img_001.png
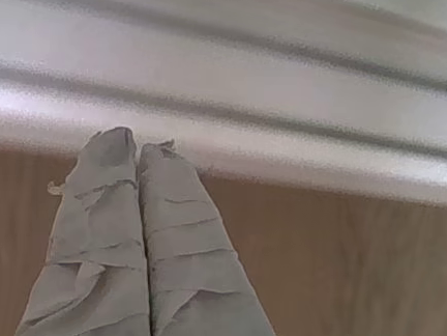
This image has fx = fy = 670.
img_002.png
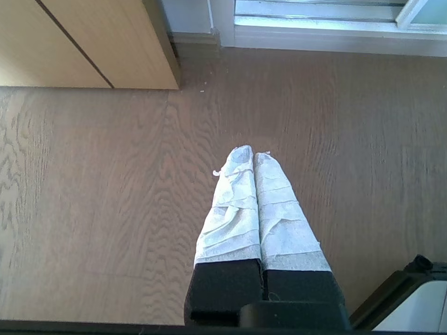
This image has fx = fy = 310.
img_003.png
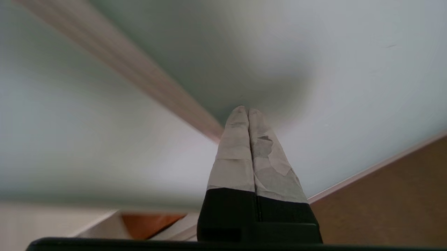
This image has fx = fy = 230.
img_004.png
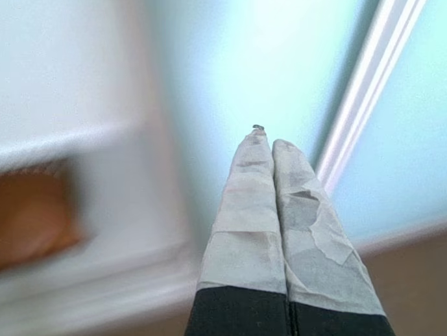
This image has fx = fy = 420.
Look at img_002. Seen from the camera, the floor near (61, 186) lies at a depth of 66.8 centimetres.
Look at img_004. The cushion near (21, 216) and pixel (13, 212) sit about 1.6 centimetres from each other.
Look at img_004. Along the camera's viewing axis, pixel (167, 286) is 87.4 centimetres out.
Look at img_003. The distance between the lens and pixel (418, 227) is 65.4 centimetres.
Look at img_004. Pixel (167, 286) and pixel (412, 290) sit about 54.9 centimetres from each other.
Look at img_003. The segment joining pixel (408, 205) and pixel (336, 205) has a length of 20.5 centimetres.
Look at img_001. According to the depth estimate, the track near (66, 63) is 32.2 centimetres from the camera.
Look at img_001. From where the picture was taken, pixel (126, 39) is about 33.8 centimetres away.
